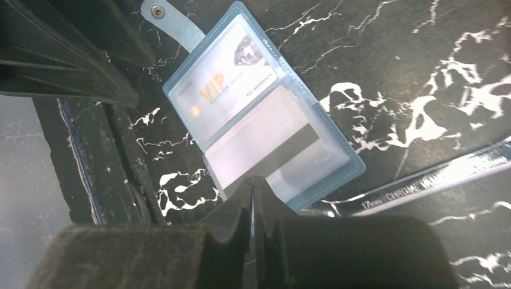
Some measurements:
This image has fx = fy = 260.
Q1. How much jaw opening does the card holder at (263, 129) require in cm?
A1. 10cm or so.

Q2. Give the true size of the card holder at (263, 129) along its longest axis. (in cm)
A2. Best guess, 16cm.

